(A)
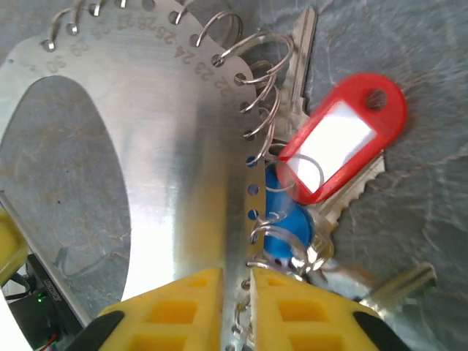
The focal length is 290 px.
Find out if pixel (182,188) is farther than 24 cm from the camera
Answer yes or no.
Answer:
no
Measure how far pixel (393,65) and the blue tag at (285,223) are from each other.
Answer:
5.8 cm
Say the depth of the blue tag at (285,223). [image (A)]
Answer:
9.9 cm
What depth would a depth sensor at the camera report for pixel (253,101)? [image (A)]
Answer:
9.6 cm
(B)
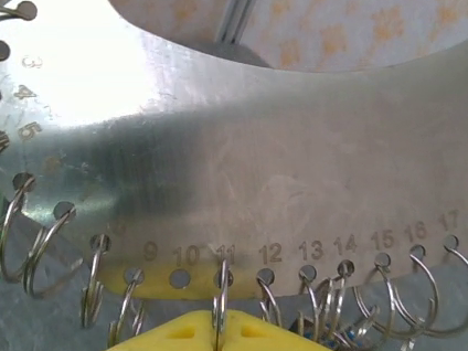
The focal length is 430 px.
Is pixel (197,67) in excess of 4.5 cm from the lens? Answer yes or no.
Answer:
yes
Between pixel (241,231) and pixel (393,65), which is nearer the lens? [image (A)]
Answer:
pixel (393,65)
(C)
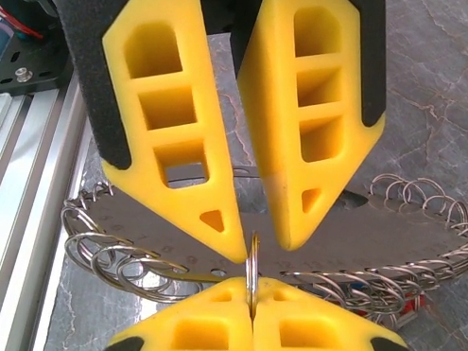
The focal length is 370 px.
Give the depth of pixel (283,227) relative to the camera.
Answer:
9.4 cm
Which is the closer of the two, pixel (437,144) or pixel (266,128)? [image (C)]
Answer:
pixel (266,128)
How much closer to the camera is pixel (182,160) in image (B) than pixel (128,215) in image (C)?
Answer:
2.8 cm
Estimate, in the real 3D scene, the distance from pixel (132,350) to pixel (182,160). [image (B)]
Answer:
4.1 cm
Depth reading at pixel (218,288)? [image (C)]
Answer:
8.5 cm
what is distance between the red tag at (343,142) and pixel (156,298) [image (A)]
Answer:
6.8 cm
